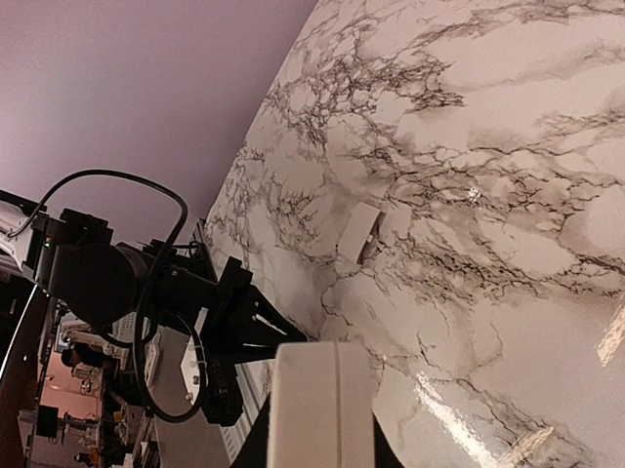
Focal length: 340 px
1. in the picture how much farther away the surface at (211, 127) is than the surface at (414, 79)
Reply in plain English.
Seen from the camera, the surface at (211, 127) lies further off than the surface at (414, 79) by about 44 cm.
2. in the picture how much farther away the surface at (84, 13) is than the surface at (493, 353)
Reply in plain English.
Seen from the camera, the surface at (84, 13) lies further off than the surface at (493, 353) by about 34 cm.
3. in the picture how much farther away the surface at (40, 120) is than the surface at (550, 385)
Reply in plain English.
Seen from the camera, the surface at (40, 120) lies further off than the surface at (550, 385) by about 44 cm.
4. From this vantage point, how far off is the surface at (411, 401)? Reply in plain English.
Seen from the camera, the surface at (411, 401) lies at a depth of 22 cm.
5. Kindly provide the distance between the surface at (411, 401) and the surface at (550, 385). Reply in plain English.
The surface at (550, 385) lies at a distance from the surface at (411, 401) of about 10 cm.
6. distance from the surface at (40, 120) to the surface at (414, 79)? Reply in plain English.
The surface at (414, 79) lies at a distance from the surface at (40, 120) of about 78 cm.
